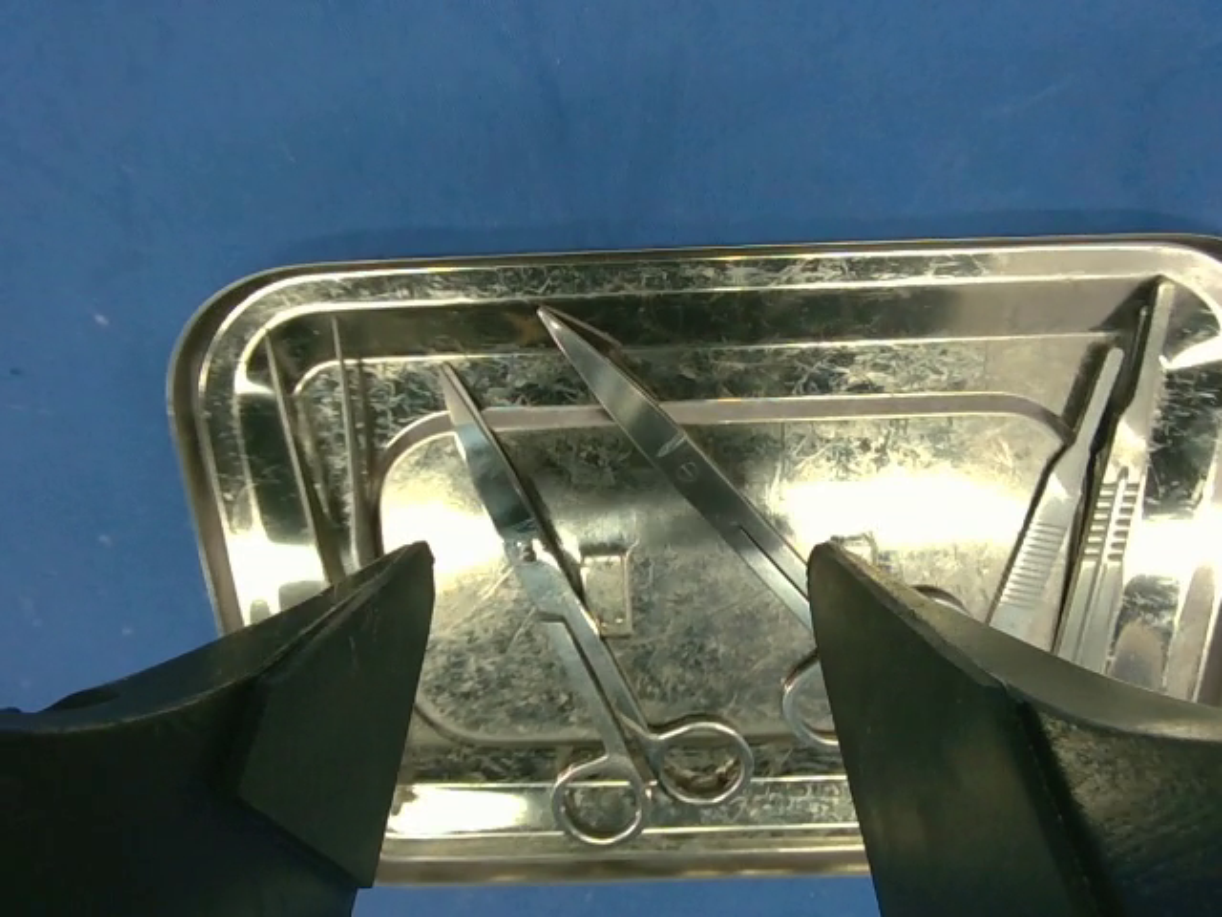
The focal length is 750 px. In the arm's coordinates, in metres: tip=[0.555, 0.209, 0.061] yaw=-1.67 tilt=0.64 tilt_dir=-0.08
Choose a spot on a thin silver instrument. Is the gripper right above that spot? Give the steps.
Thin silver instrument: at (554, 587)
Where the gripper would land: (623, 516)
Gap right in the image ~ -0.016 m
Gap up in the image ~ -0.019 m
Image right, in the arm's axes = (cos(yaw), sin(yaw)) = (cos(-1.67), sin(-1.67)) = (-0.099, -0.995)
Image up, in the arm's axes = (-sin(yaw), cos(yaw)) = (0.995, -0.099)
Move = gap right * image right + gap up * image up = -0.016 * (-0.099, -0.995) + (-0.019) * (0.995, -0.099) = (-0.017, 0.018) m
Target = tip + move = (0.555, 0.209) + (-0.017, 0.018) = (0.538, 0.227) m
Length of the move = sqrt((-0.017)**2 + 0.018**2) = 0.025 m
Lined up (within 0.02 m)? 0.025 >= 0.02, so no
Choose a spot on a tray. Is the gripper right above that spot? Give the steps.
Tray: at (881, 390)
Where the gripper would land: (623, 516)
Gap right in the image ~ 0.058 m
Gap up in the image ~ 0.030 m
Image right, in the arm's axes = (cos(yaw), sin(yaw)) = (cos(-1.67), sin(-1.67)) = (-0.099, -0.995)
Image up, in the arm's axes = (-sin(yaw), cos(yaw)) = (0.995, -0.099)
Move = gap right * image right + gap up * image up = 0.058 * (-0.099, -0.995) + 0.030 * (0.995, -0.099) = (0.024, -0.061) m
Target = tip + move = (0.555, 0.209) + (0.024, -0.061) = (0.579, 0.148) m
Length of the move = sqrt(0.024**2 + (-0.061)**2) = 0.066 m
Lined up (within 0.02 m)? 0.066 >= 0.02, so no
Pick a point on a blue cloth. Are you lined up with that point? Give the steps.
Blue cloth: at (193, 144)
Where the gripper would land: (623, 516)
Gap right in the image ~ -0.089 m
Gap up in the image ~ 0.082 m
Image right, in the arm's axes = (cos(yaw), sin(yaw)) = (cos(-1.67), sin(-1.67)) = (-0.099, -0.995)
Image up, in the arm's axes = (-sin(yaw), cos(yaw)) = (0.995, -0.099)
Move = gap right * image right + gap up * image up = -0.089 * (-0.099, -0.995) + 0.082 * (0.995, -0.099) = (0.090, 0.080) m
Target = tip + move = (0.555, 0.209) + (0.090, 0.080) = (0.645, 0.289) m
Length of the move = sqrt(0.090**2 + 0.080**2) = 0.120 m
Lined up (within 0.02 m)? 0.120 >= 0.02, so no
